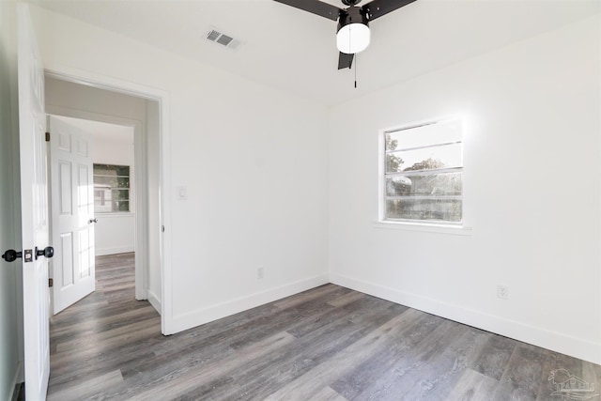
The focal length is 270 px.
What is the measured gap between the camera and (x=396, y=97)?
306cm

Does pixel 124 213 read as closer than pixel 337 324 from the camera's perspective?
No

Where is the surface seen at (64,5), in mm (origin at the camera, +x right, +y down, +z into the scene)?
(-1585, -1311, 1831)

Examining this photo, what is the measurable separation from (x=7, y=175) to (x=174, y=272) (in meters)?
1.31

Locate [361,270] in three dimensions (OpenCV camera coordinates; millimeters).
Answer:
(769, 894, 3463)

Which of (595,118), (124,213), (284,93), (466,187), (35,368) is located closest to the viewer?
(35,368)

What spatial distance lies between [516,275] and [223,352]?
98.7 inches

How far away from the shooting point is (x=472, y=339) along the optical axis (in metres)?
2.30

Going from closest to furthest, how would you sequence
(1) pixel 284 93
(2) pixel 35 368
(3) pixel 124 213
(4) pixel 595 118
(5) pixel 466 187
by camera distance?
(2) pixel 35 368, (4) pixel 595 118, (5) pixel 466 187, (1) pixel 284 93, (3) pixel 124 213

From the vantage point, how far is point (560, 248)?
6.96ft

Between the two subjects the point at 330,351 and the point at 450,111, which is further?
the point at 450,111

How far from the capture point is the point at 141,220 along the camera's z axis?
3211 millimetres

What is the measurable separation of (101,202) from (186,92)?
190 inches

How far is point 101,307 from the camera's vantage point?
3016mm

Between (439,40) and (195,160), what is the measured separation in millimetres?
2345

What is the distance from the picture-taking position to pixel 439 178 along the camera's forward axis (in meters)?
2.86

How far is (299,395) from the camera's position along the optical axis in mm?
1677

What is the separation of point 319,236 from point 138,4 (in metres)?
2.98

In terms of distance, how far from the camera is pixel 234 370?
192cm

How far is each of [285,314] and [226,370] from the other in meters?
0.99

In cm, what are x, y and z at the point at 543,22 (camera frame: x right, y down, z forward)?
(178, -131, 201)

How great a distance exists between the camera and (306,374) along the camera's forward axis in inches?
74.1

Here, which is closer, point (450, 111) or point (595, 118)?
point (595, 118)
